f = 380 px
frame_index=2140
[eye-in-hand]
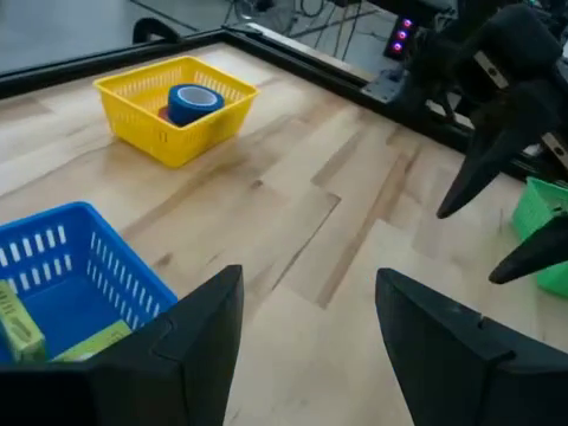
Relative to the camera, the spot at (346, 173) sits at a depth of 50.5 cm.
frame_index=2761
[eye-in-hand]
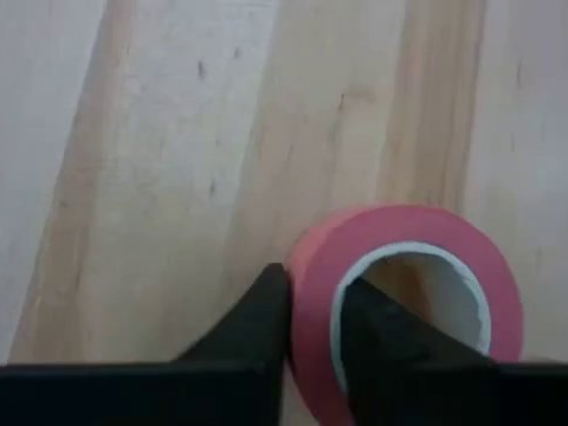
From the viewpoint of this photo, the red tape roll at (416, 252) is 9.4 cm away.
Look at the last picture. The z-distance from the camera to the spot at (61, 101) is 10.0 cm.
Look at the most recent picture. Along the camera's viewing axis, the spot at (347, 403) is 8.9 cm out.
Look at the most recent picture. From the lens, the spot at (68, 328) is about 9.6 cm away.
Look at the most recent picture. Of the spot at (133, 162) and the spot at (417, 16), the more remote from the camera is the spot at (417, 16).
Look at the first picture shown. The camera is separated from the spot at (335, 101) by 68.6 cm.
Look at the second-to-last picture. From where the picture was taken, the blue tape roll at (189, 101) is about 42.9 cm away.
